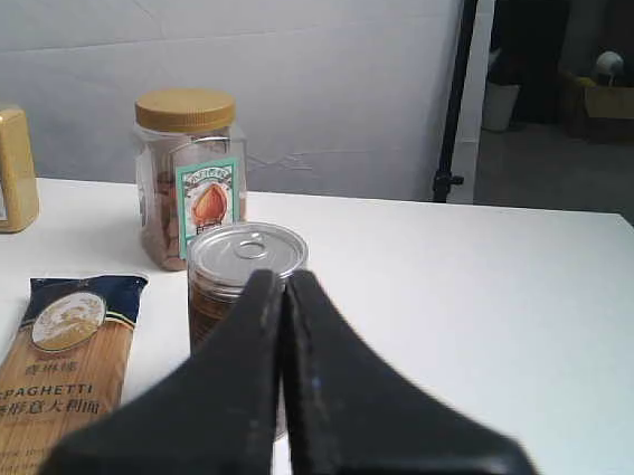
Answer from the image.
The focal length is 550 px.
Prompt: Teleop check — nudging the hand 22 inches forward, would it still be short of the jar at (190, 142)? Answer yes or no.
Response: No.

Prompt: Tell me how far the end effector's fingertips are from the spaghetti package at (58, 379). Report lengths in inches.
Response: 11.7 inches.

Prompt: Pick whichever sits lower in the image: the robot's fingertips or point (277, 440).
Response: Point (277, 440).

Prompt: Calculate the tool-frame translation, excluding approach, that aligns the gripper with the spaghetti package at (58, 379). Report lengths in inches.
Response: Left by 5.5 inches / down by 6.8 inches.

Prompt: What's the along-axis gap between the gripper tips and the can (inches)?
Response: 8.0 inches.

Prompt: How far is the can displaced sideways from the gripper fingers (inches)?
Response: Left by 1.2 inches.

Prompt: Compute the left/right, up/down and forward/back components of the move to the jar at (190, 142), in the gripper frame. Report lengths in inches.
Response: Left by 2.9 inches / down by 2.6 inches / forward by 15.0 inches.

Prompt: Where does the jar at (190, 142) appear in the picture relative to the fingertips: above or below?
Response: Above.

